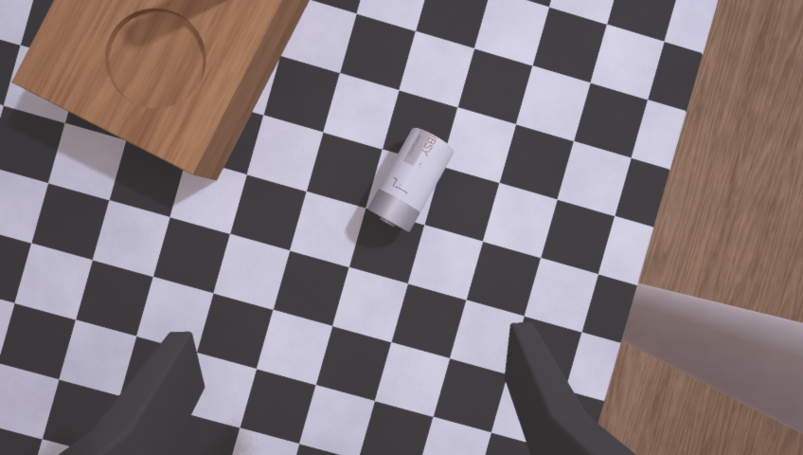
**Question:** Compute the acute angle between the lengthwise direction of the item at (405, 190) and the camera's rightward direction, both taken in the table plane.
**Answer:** 61 deg

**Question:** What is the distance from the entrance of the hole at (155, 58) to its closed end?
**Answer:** 0.004 meters

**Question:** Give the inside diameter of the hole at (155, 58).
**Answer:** 0.049 meters

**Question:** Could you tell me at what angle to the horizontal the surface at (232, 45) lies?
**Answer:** 0 deg

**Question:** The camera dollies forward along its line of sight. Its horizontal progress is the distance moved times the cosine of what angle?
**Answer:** 88 deg

